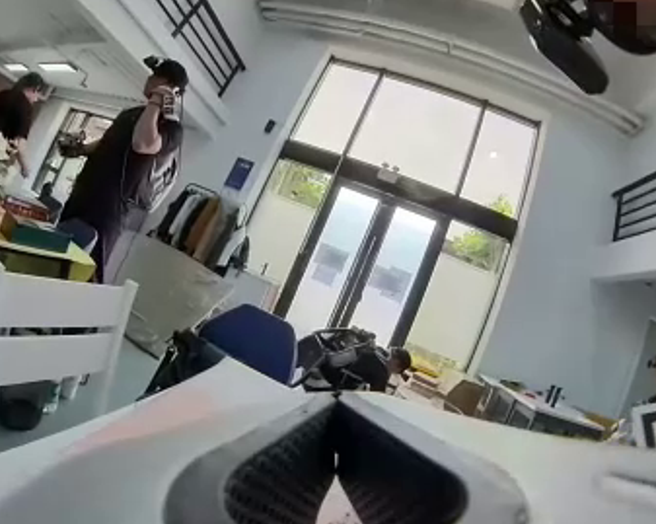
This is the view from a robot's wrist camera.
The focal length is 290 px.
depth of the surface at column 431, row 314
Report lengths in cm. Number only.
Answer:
364.7
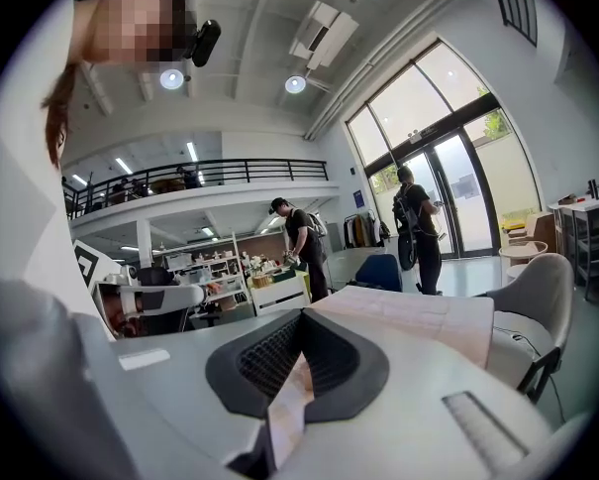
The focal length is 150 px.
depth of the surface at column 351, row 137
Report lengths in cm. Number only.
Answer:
383.1
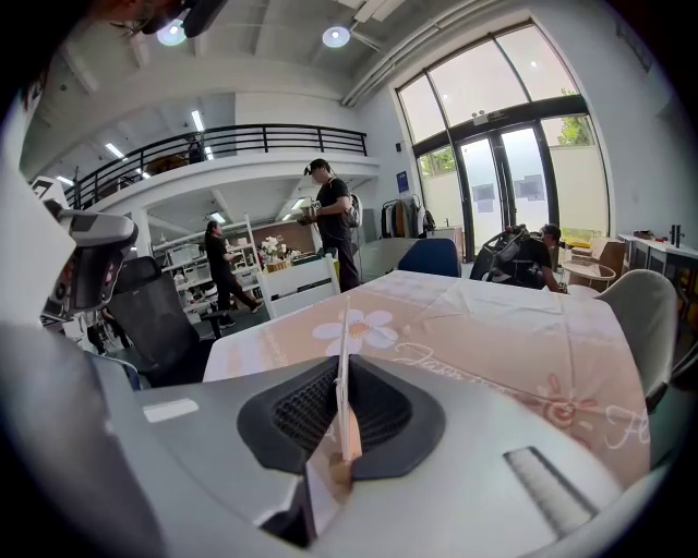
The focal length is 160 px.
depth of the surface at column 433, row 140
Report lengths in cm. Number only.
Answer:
263.6
